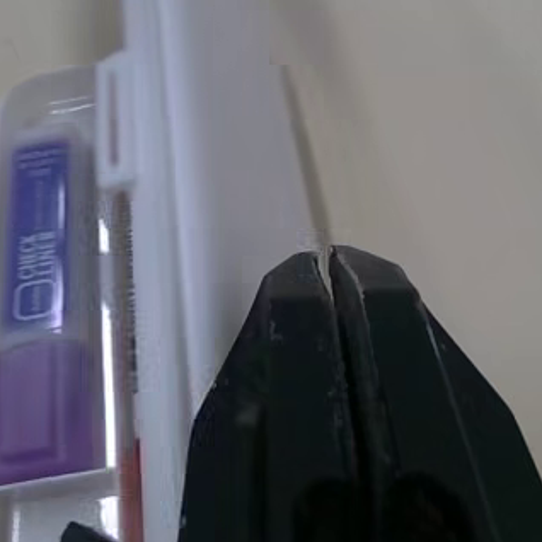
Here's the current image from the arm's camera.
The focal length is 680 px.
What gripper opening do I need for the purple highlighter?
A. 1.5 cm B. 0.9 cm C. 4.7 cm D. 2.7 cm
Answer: D
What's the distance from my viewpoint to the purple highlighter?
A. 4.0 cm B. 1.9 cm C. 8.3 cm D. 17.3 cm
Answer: D
